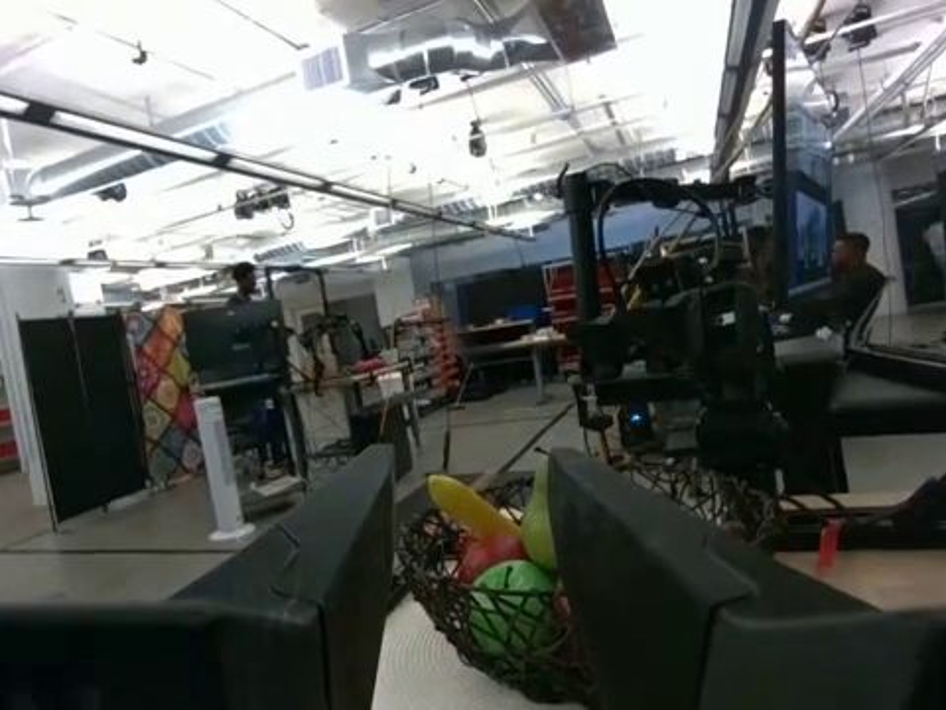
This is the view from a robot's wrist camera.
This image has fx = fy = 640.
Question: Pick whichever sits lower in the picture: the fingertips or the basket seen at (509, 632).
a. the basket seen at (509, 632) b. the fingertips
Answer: a.

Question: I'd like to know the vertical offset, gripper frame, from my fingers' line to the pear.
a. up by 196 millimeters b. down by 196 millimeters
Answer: b.

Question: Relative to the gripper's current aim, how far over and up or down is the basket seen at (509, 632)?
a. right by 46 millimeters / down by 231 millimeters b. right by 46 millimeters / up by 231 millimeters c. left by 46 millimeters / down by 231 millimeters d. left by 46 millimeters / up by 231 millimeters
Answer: a.

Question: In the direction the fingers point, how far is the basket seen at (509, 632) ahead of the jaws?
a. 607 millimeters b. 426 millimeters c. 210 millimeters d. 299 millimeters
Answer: c.

